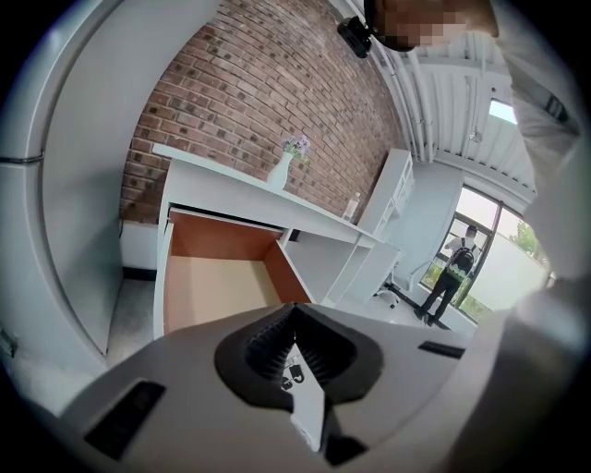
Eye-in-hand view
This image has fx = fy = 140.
Give me the depth of the open drawer @ (217, 287). Use inches. Roughly is fine.
approx. 12 inches
In this image, which is closer: the surface at (310, 125) or the surface at (398, 151)?
the surface at (310, 125)
Report the depth value at the surface at (288, 201). Use inches. Roughly is fine.
approx. 14 inches
Not the pixel distance, the real one: how far is the vase @ (279, 173) from the open drawer @ (217, 287)? Use inches. Roughly is fine.
approx. 24 inches
Not the pixel distance, the real one: how far is the surface at (398, 151) from the surface at (367, 272)? Use inches. Roughly is fine.
approx. 61 inches
For my depth test, please say which of the surface at (367, 272) and the vase @ (279, 173) is the farther object.
the surface at (367, 272)
How far is the surface at (176, 193) from where the picture was taken? Use inches. Roughly is fine.
approx. 8 inches
Say the depth of the surface at (307, 241). Use inches. Roughly is fine.
approx. 40 inches
